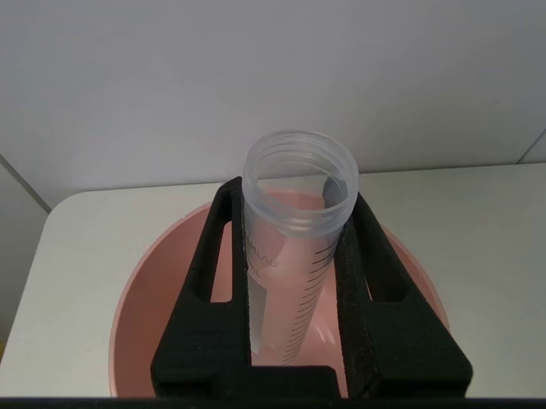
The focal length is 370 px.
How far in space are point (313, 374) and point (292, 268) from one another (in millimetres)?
50

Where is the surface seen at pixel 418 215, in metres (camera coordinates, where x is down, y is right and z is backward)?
(0.008, 0.111, -0.287)

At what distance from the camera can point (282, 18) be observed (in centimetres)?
18.9

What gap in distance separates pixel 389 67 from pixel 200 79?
113mm

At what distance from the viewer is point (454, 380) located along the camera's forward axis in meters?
0.07

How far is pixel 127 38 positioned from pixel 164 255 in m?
0.12

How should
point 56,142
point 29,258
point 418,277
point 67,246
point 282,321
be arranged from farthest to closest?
point 29,258, point 67,246, point 56,142, point 418,277, point 282,321

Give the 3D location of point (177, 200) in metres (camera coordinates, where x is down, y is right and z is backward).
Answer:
(-0.003, -0.077, -0.293)

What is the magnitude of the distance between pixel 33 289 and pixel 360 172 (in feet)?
0.87

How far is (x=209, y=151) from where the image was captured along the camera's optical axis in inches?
10.59

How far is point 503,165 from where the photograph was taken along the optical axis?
31.4 centimetres

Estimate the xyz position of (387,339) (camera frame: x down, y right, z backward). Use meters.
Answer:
(0.026, 0.022, -0.071)

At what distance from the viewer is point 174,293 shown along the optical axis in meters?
0.20

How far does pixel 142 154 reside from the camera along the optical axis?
0.874ft

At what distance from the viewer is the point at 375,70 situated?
0.727 ft

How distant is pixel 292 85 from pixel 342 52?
3.5 cm

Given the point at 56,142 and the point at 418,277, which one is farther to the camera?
the point at 56,142

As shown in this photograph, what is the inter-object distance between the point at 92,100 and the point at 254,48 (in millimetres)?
106

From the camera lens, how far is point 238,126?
25.1 centimetres

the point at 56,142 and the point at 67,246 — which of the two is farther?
the point at 67,246

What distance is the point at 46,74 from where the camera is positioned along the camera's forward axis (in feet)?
0.66

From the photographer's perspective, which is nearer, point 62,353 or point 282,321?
point 282,321

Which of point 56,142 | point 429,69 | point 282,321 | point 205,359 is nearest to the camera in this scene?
point 205,359
